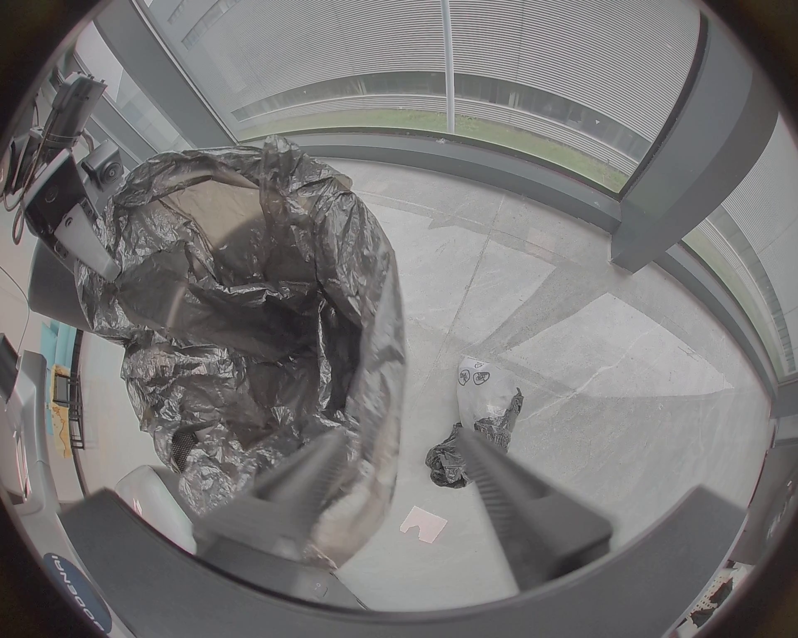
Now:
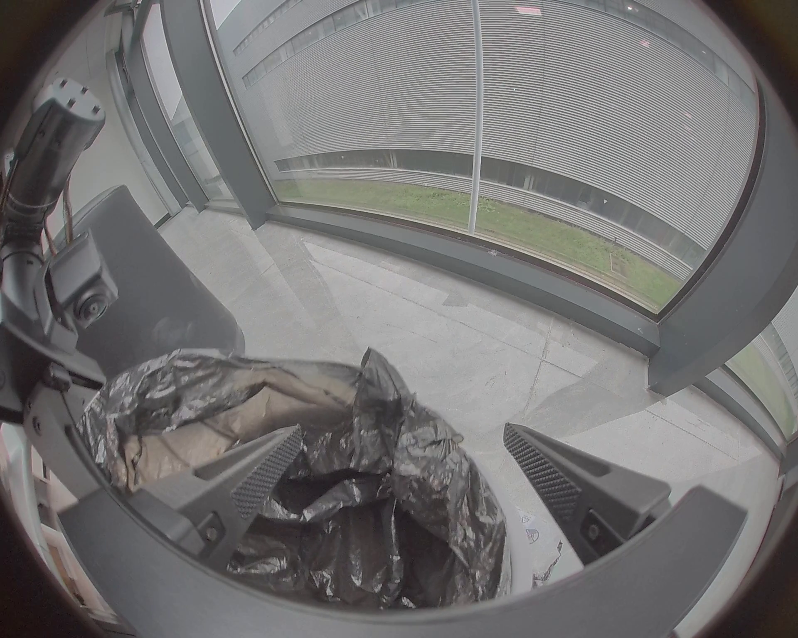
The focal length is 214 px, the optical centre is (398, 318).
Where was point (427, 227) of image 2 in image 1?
[378, 129]
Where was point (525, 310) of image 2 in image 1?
[475, 188]
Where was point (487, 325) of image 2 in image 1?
[437, 203]
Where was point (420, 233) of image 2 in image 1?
[372, 135]
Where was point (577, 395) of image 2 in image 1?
[531, 259]
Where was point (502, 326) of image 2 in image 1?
[451, 202]
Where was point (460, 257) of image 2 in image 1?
[408, 148]
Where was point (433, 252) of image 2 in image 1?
[383, 149]
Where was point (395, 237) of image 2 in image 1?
[349, 142]
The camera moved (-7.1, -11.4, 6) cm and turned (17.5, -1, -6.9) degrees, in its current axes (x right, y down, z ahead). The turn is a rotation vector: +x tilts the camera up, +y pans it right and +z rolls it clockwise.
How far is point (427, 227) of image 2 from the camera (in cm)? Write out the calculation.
In image 1: (378, 129)
Lens distortion: too large to triangulate
Depth ≈ 54.5 cm
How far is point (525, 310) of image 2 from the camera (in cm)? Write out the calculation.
In image 1: (475, 188)
Lens distortion: too large to triangulate
Depth ≈ 42.7 cm
